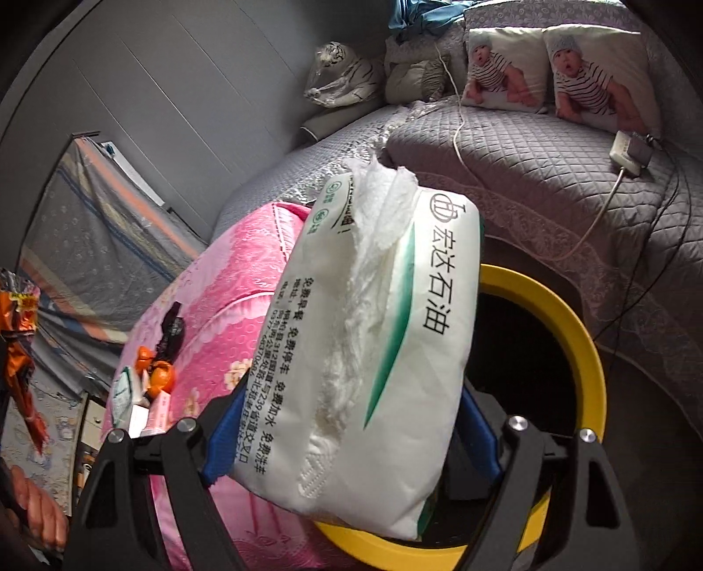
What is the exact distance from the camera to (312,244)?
0.11 metres

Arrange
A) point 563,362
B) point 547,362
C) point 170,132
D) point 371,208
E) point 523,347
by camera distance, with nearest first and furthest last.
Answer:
point 371,208 → point 563,362 → point 547,362 → point 523,347 → point 170,132

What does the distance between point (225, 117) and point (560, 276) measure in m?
2.06

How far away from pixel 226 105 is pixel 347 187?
6.563 feet

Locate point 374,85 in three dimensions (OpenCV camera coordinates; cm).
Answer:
(15.3, -142.2, 138.5)

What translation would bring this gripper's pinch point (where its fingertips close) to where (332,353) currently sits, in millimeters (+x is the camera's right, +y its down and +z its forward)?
(-7, -20, -48)

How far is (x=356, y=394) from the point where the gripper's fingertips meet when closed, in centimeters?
5.3

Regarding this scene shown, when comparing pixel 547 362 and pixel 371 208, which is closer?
pixel 371 208

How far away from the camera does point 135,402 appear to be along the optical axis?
0.30 metres

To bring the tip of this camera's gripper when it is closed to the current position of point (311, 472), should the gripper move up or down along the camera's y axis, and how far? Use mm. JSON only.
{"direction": "down", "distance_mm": 18}

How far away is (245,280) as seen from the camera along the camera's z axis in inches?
16.15

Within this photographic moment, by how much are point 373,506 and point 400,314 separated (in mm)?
62

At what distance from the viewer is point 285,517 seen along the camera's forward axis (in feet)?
0.54

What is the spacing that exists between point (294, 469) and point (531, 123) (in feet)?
2.99

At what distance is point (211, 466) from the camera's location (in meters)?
0.06

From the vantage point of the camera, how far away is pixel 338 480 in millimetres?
69

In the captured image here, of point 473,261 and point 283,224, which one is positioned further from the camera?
point 283,224

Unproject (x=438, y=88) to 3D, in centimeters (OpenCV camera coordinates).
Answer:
(43.6, -105.2, 99.8)

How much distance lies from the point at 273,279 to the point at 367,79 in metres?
1.73

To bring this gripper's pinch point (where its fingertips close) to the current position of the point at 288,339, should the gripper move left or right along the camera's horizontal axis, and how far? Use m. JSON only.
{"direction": "left", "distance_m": 0.023}

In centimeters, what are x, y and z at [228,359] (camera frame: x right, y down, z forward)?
(-14.8, 7.3, 29.5)

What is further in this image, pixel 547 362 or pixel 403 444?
pixel 547 362

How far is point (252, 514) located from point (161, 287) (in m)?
1.70

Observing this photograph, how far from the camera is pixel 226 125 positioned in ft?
4.79

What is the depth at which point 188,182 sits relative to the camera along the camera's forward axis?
1573 mm

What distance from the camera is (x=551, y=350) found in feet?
0.58

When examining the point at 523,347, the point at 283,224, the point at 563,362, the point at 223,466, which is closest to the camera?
the point at 223,466
